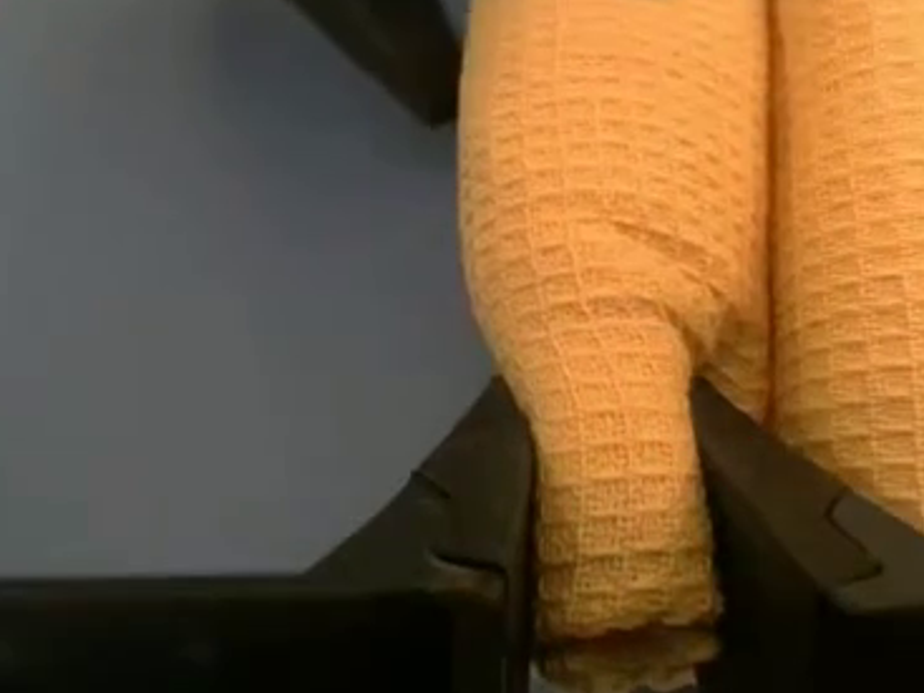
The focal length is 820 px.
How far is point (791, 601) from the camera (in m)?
0.064
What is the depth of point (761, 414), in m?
0.102
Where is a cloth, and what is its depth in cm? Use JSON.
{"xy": [613, 117], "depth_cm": 9.7}
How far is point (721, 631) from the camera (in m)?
0.080
